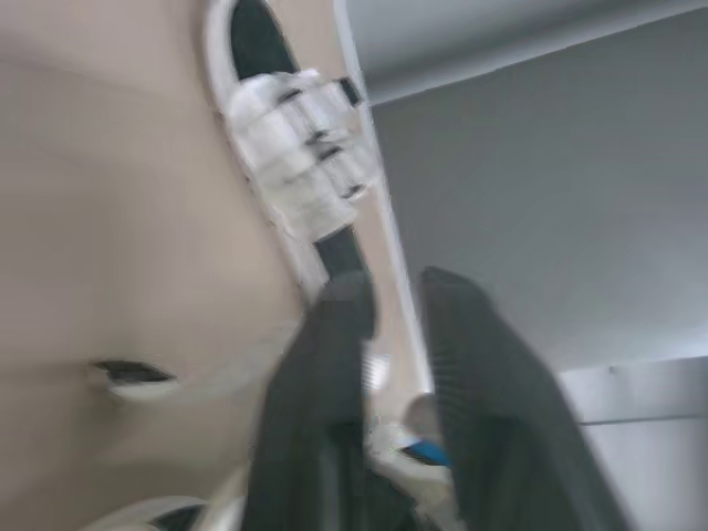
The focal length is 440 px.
[INFO] camera proximity the spot at pixel (94, 394) vs the spot at pixel (176, 70): the spot at pixel (94, 394)
[INFO] camera range to the spot at pixel (227, 53): 23.6 cm
[INFO] distance from camera to the spot at pixel (478, 355): 6.7 cm
[INFO] distance camera to the spot at pixel (301, 256): 30.1 cm
